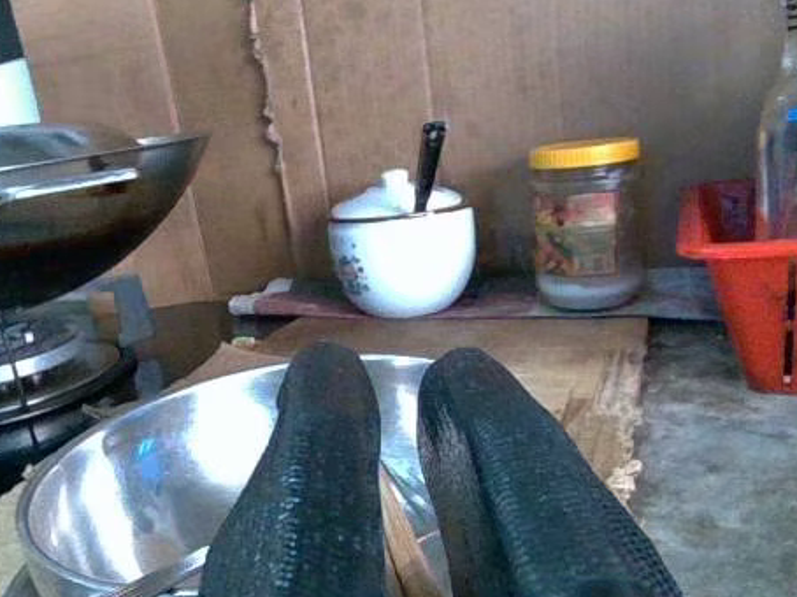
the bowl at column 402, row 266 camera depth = 527 mm
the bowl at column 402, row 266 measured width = 109 mm
